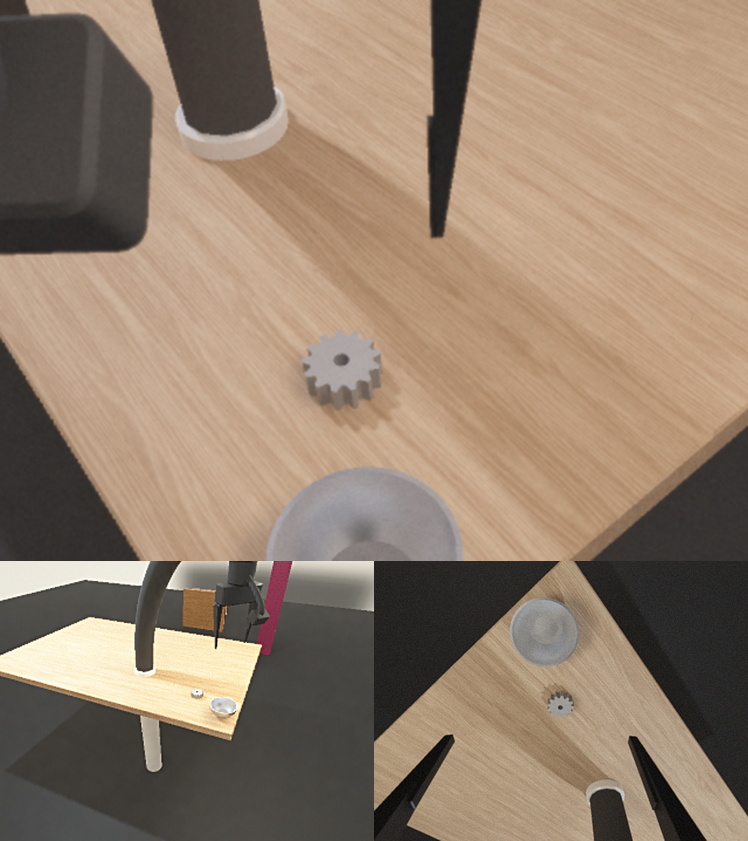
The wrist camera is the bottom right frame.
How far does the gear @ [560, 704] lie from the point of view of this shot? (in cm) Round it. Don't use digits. Forty centimetres
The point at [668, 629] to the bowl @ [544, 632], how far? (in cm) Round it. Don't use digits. Eighty-three centimetres
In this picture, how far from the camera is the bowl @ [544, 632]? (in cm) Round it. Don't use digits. Thirty-four centimetres
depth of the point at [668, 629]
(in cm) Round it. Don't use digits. Ninety-eight centimetres
